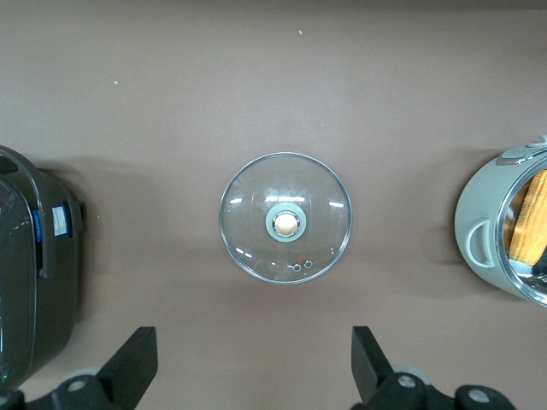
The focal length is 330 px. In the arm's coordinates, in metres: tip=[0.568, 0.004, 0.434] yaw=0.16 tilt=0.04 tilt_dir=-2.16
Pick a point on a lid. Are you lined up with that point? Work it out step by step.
Lid: pixel (285, 207)
Spot straight below the gripper: (277, 217)
Gap right in the image ~ 0.015 m
Gap up in the image ~ 0.015 m
Image right, in the arm's axes = (cos(yaw), sin(yaw)) = (cos(0.16), sin(0.16)) = (0.987, 0.159)
Image up, in the arm's axes = (-sin(yaw), cos(yaw)) = (-0.159, 0.987)
Move = gap right * image right + gap up * image up = 0.015 * (0.987, 0.159) + 0.015 * (-0.159, 0.987) = (0.012, 0.017) m
Target = tip + move = (0.568, 0.004) + (0.012, 0.017) = (0.580, 0.021) m
Distance to move = sqrt(0.012**2 + 0.017**2) = 0.021 m
Lined up (within 0.02 m)? 0.021 >= 0.02, so no
